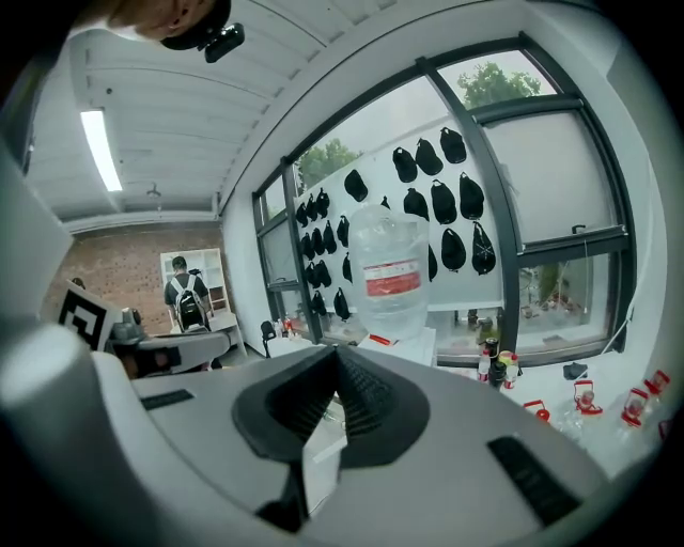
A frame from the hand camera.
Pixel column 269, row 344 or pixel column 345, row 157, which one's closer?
pixel column 345, row 157
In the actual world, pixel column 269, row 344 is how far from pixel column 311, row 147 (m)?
about 2.42 m
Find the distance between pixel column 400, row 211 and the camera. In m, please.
about 1.01 m
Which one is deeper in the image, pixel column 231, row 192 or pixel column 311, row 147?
pixel column 231, row 192
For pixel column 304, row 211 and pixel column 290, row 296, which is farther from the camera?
pixel column 290, row 296
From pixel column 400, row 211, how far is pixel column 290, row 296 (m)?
about 1.63 m
